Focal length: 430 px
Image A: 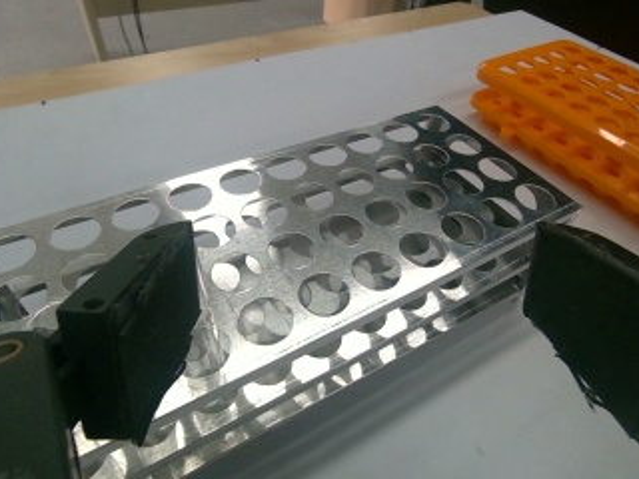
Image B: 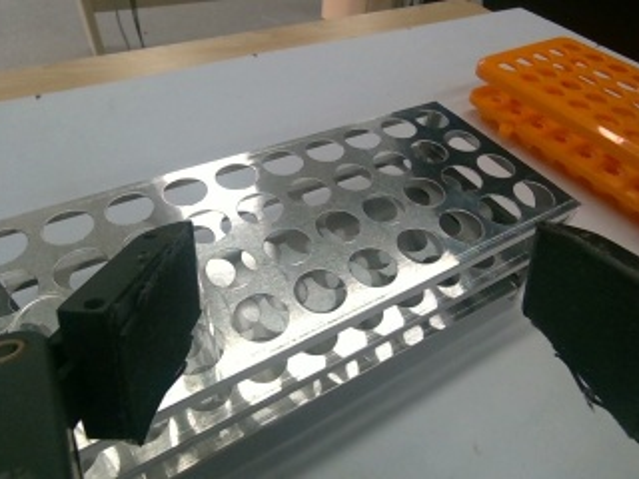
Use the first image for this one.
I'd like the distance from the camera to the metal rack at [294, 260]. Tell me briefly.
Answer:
16.3 centimeters from the camera.
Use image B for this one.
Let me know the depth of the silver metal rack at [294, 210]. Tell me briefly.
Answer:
It's about 17.7 centimeters away.
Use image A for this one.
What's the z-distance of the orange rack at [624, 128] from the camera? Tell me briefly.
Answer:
The depth is 29.7 centimeters.
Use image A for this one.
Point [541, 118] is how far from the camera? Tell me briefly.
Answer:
About 34.5 centimeters from the camera.
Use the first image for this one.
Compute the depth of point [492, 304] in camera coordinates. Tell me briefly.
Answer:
The depth is 22.6 centimeters.
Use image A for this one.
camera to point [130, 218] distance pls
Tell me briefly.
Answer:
That's 17.9 centimeters.
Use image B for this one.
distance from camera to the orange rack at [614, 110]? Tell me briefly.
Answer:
The depth is 31.5 centimeters.
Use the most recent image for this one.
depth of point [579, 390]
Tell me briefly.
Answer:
It's about 21.0 centimeters away.
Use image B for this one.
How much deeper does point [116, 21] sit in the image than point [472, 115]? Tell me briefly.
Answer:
Roughly 99.0 centimeters.
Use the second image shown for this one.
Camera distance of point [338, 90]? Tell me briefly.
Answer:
Around 39.6 centimeters.
